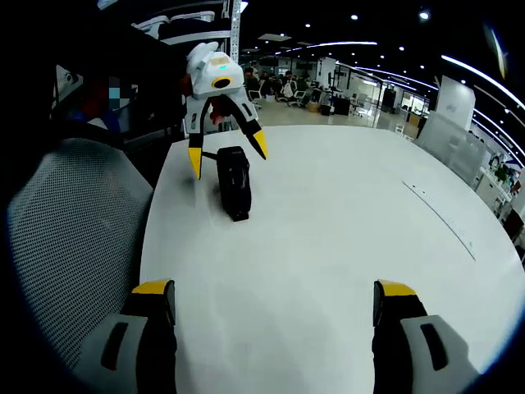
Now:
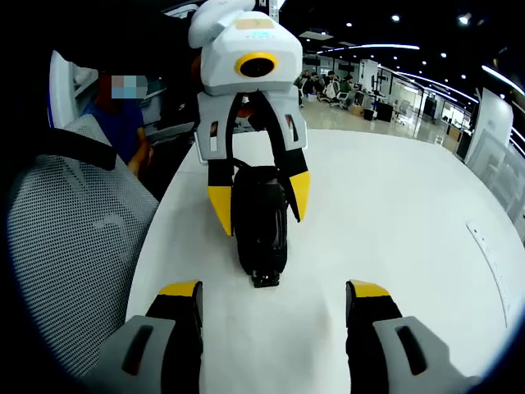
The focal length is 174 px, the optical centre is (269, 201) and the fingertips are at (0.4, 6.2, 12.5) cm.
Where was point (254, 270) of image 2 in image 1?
[233, 208]
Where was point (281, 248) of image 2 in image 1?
[247, 191]
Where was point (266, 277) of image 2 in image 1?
[240, 212]
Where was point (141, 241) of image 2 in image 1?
[143, 221]
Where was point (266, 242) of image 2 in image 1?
[237, 185]
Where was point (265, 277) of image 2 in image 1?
[240, 212]
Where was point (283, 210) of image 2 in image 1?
[246, 169]
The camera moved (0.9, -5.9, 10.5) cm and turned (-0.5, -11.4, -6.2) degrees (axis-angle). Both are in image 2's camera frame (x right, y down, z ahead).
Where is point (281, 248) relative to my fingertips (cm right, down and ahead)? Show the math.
In image 1: (247, 191)
Lens distortion: small
Without the rotation = (247, 191) rotated by (0.5, 11.4, 6.2) degrees = (283, 189)
Parallax in y = 189 - 248 = -59 px
Pixels from centre = 189 - 201 = -12 px
Depth = (focal length * move down - pixels from centre * move ahead) / parallax = (174 * (-5.9) - (-12) * 10.5) / (-59) = (-1026.6 - (-126)) / (-59) = -900.6 / (-59) = 15.3 cm
Right of the camera = (x - centre x) * depth / focal length = (281 - 269) * 15.3 / 174 = 1.1 cm
Down from the camera = (y - centre y) * depth / focal length = (248 - 201) * 15.3 / 174 = 4.1 cm
From the fingertips = (right, down, depth) - fingertips = (1.1, 4.1, 15.3) - (0.4, 6.2, 12.5) = (0.7, -2.1, 2.8) cm
Would closing now pinch that exact spot? no
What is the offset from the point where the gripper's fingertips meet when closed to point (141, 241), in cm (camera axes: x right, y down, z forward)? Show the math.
In image 1: (143, 221)
Lens distortion: noticeable, but triangulation still works here
Without the rotation = (143, 221) rotated by (0.5, 11.4, 6.2) degrees = (189, 207)
Parallax in x = 189 - 141 = 48 px
Pixels from centre = 189 - 269 = -80 px
Depth = (focal length * move right - pixels from centre * move ahead) / parallax = (174 * 0.9 - (-80) * 10.5) / 48 = (156.6 - (-840)) / 48 = 996.6 / 48 = 20.8 cm
Right of the camera: about -19.6 cm
Down from the camera: about 6.1 cm
From the fingertips = (right, down, depth) - fingertips = (-19.6, 6.1, 20.8) - (0.4, 6.2, 12.5) = (-20.0, -0.1, 8.3) cm
Would closing now pinch that exact spot? no
